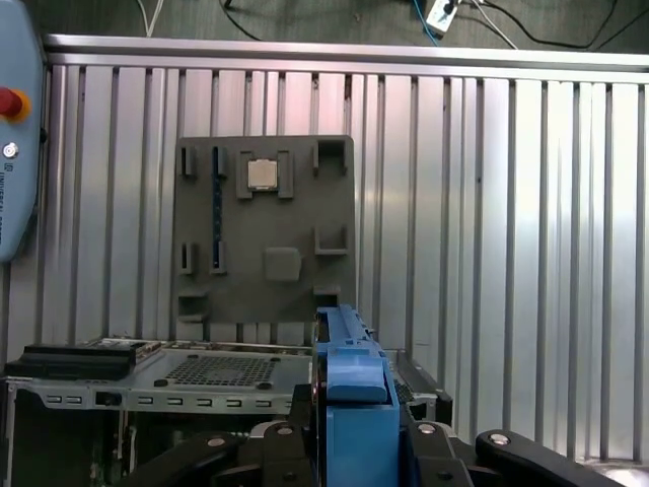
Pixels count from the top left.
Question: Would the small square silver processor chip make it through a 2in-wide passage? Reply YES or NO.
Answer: YES.

